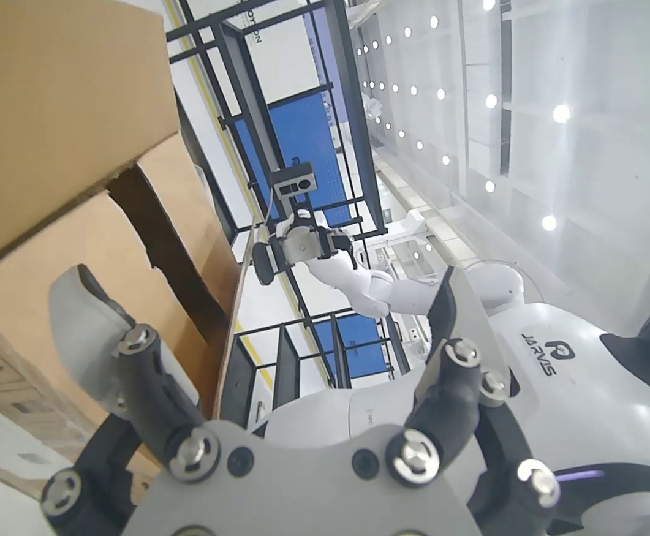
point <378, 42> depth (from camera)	545 centimeters
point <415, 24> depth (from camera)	525 centimeters
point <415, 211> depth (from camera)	624 centimeters
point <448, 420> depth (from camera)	7 centimeters
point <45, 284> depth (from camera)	14 centimeters
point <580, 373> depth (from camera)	38 centimeters
